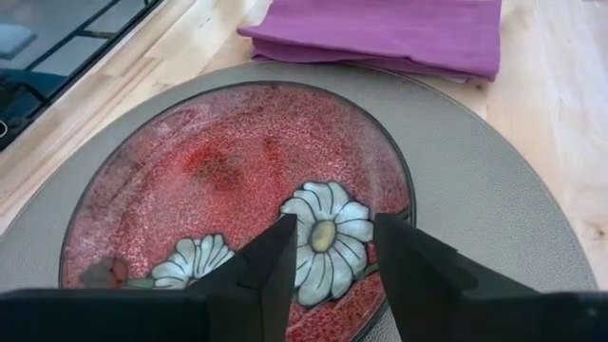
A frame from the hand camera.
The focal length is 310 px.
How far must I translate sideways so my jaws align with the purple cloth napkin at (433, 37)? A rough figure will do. right by 104 millimetres
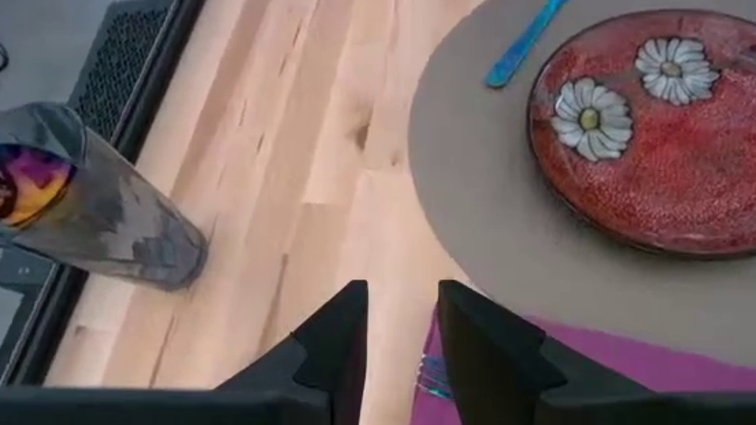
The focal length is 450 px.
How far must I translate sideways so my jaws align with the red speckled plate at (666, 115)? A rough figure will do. right by 218 millimetres
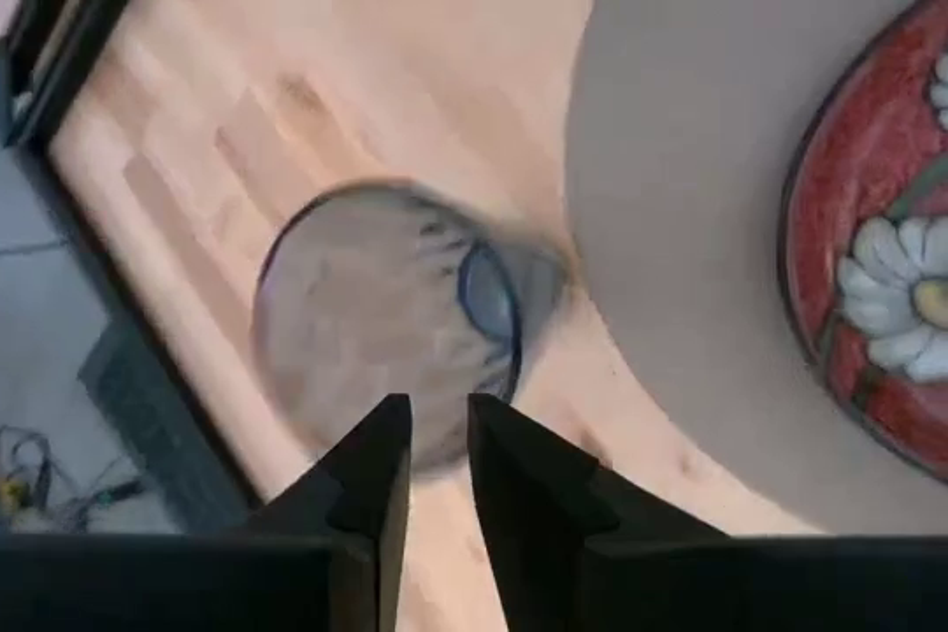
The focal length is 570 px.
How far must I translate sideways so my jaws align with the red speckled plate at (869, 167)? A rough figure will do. right by 176 millimetres
